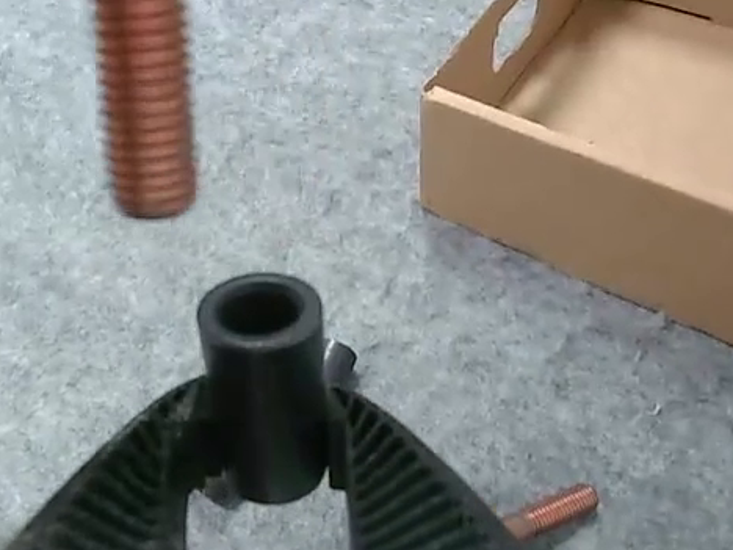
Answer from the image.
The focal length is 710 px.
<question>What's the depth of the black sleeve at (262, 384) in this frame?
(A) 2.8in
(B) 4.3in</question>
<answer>B</answer>
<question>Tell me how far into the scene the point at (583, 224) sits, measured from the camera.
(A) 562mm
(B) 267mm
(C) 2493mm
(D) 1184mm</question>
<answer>B</answer>
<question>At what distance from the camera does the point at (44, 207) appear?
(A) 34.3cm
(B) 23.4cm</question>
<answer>A</answer>
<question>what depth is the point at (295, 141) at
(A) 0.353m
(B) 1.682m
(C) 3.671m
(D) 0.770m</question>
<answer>A</answer>
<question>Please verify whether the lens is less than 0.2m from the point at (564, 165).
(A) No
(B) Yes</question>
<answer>A</answer>
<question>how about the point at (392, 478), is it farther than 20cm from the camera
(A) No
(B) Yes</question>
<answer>A</answer>
